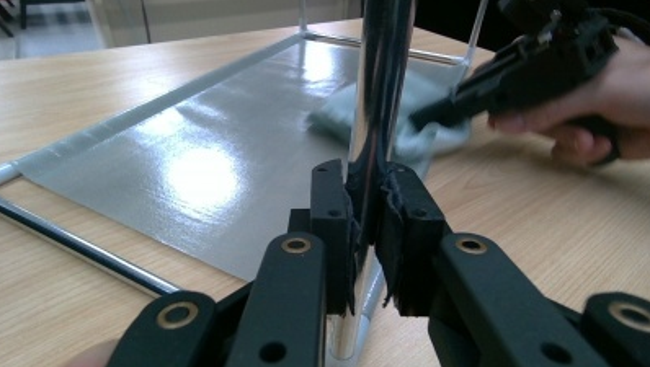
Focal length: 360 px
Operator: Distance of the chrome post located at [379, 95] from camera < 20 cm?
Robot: yes
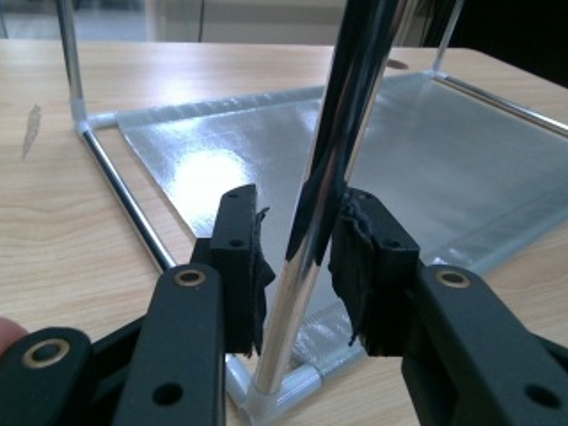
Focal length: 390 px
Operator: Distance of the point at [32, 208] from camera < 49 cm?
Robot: yes
